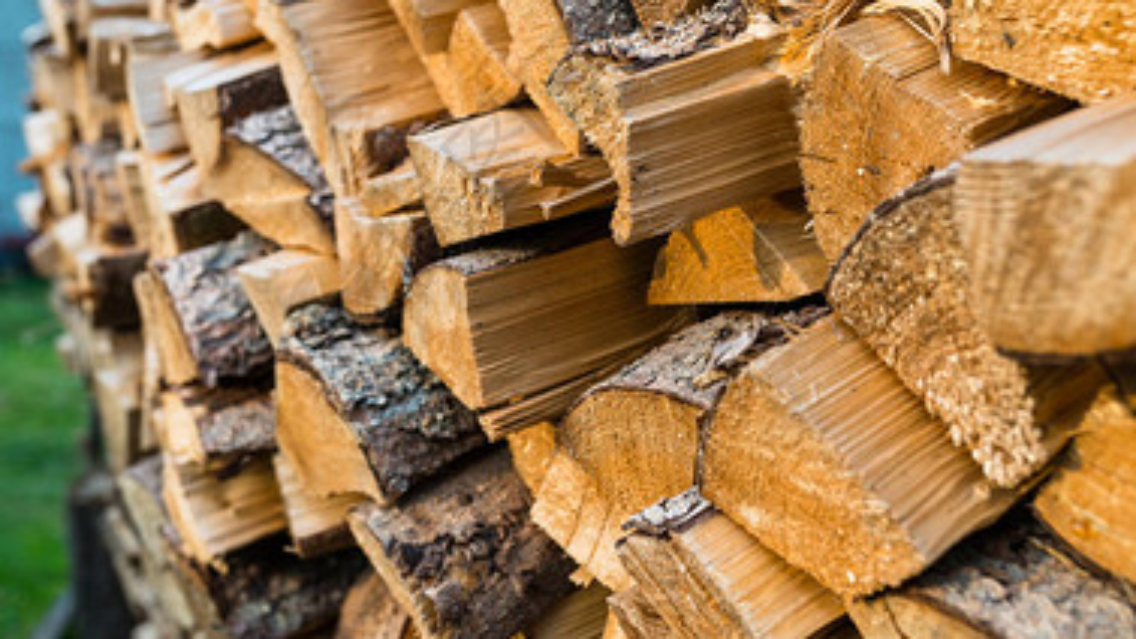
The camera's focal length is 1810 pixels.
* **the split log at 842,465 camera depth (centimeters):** 84.2
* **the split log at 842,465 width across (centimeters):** 13.0
